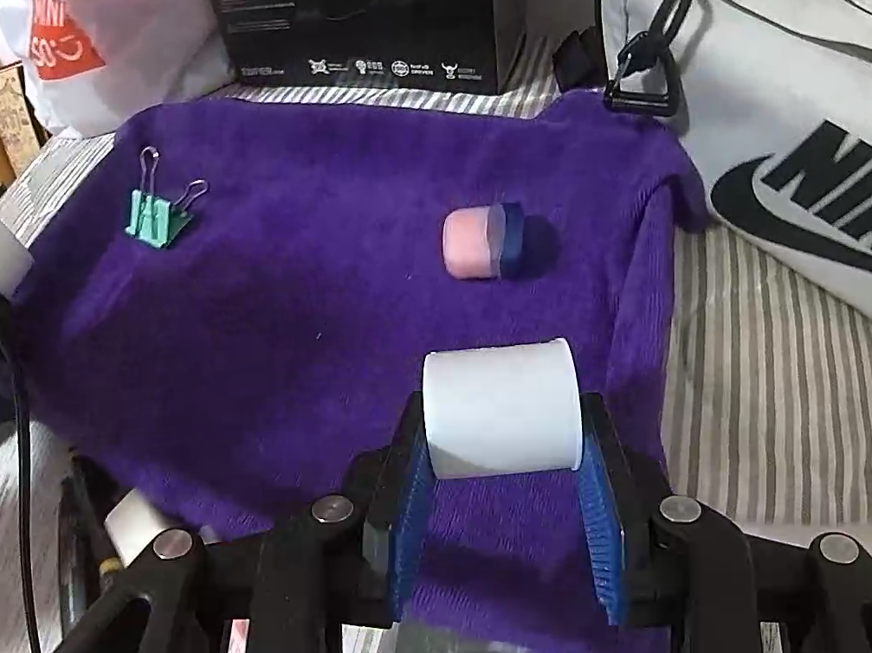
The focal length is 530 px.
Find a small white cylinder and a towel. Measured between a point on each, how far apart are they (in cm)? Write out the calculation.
Small white cylinder: pixel (502, 412), depth ≈ 10.4 cm
Towel: pixel (223, 369), depth ≈ 20.5 cm
Offset across the image ≈ 12.3 cm
Depth offset = 20.5 - 10.4 = 10.1 cm
Total distance = √(offset across the image² + depth offset²) = √(12.3² + 10.1²) = 15.9 cm
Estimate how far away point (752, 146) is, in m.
0.194
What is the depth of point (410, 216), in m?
0.255
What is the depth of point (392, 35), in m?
0.307
